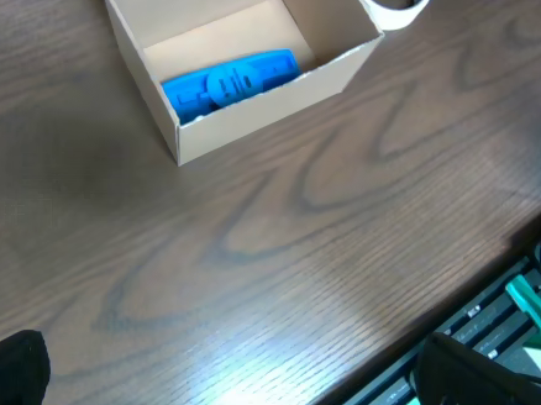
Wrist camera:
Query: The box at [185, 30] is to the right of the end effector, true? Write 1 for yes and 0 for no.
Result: 0
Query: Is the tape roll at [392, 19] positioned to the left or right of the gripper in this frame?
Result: Right.
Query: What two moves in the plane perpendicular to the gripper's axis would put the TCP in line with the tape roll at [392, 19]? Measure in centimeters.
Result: 17.4cm to the right, 7.0cm up.
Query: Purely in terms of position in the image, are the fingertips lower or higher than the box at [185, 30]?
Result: Lower.
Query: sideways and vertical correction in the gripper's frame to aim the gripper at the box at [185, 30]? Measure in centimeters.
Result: 4.7cm to the left, 5.9cm up.
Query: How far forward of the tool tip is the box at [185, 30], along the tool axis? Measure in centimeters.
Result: 38.7cm.
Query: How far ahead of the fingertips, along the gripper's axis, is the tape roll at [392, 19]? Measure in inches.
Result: 16.0in.
